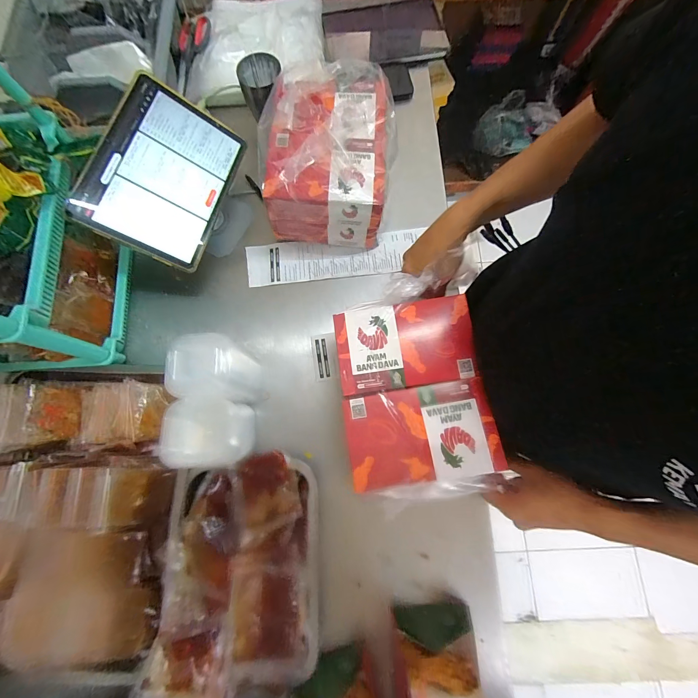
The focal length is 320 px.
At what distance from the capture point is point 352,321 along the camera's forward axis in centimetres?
41.7

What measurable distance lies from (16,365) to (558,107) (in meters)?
2.058

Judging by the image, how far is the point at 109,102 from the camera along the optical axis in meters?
0.596

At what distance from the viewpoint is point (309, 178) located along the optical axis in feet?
1.497

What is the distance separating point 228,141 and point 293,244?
19.6 cm

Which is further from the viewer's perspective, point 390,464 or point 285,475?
point 285,475

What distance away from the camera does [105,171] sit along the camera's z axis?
0.449 m

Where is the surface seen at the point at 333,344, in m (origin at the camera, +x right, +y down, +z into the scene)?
(-0.026, -0.007, 0.528)

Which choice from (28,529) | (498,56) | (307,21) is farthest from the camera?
(498,56)

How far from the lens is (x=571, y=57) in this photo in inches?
59.73

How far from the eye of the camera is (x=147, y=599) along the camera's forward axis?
41.2 cm

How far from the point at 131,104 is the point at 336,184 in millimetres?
333

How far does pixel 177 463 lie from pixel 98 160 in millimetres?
433

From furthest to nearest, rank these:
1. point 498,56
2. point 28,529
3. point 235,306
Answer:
point 498,56
point 235,306
point 28,529

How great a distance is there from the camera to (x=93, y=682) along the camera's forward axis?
1.276ft

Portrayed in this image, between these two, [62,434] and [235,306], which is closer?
[62,434]

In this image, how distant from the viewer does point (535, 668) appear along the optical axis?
1100 millimetres

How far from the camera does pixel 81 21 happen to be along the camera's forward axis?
0.610 metres

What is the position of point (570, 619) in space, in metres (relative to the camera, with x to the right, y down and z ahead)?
(0.841, 1.027, 1.200)

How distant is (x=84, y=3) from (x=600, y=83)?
187.6 cm

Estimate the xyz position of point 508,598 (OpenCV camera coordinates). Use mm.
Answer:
(626, 979, 1241)

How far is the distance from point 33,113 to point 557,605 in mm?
1951

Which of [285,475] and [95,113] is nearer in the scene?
[285,475]
